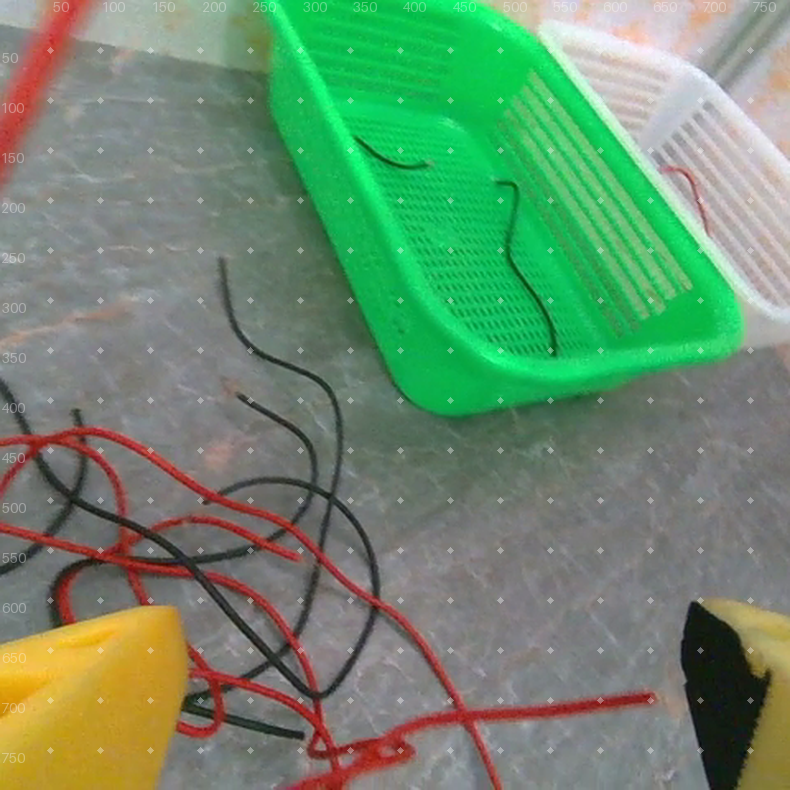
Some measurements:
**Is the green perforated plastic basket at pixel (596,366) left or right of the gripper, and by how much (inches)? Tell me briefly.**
3.3 inches right, more or less.

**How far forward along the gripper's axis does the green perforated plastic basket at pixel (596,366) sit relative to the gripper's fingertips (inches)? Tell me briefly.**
Something like 9.3 inches.

